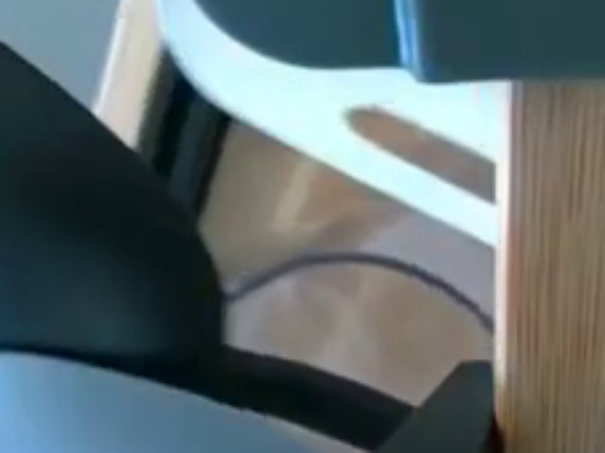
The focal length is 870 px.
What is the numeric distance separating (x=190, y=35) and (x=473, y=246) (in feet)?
0.38

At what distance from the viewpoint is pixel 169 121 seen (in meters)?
0.27

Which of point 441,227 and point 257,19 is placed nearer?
point 257,19

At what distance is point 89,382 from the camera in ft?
0.54

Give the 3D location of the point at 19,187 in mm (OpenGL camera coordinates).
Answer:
(-45, 6, -153)

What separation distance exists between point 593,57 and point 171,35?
0.14m

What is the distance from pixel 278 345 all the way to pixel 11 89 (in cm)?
17.1

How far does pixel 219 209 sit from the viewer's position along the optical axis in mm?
287

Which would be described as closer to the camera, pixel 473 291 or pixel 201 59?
pixel 201 59

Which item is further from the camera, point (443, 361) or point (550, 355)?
point (443, 361)

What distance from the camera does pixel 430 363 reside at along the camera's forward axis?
0.28 metres

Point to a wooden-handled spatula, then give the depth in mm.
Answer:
(601, 297), 71 mm

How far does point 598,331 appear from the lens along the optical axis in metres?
0.07

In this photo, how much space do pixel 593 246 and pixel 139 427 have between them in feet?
0.39

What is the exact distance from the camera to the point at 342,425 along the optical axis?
17.2 centimetres

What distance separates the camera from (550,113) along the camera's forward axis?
6.2 cm

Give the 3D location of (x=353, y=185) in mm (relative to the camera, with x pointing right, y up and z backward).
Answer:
(17, 13, -271)

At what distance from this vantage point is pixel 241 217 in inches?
11.27
